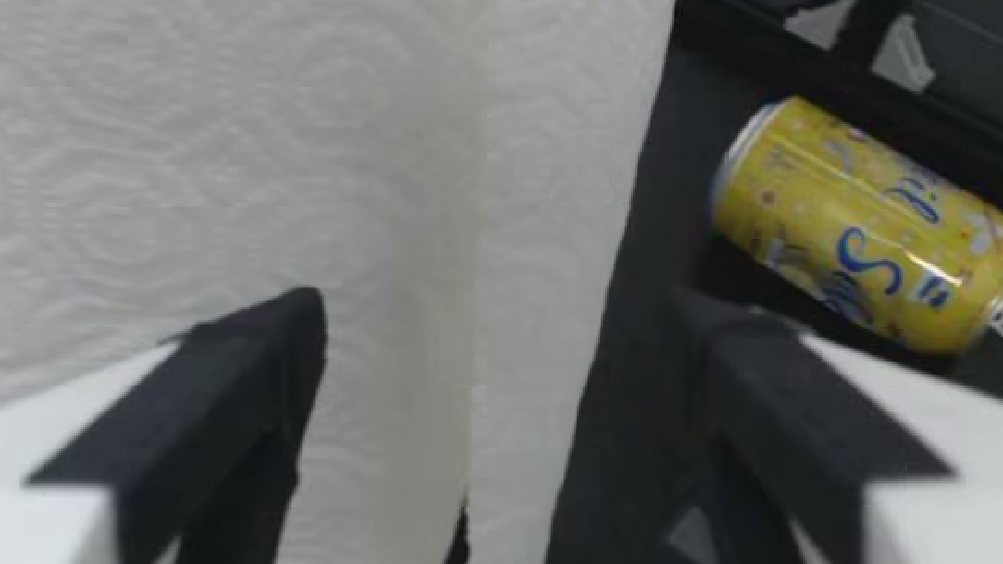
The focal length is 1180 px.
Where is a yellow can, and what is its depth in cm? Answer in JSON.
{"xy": [896, 248], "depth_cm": 44.8}
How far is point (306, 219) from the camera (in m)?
0.206
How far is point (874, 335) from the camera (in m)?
0.476
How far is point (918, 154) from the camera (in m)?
0.600
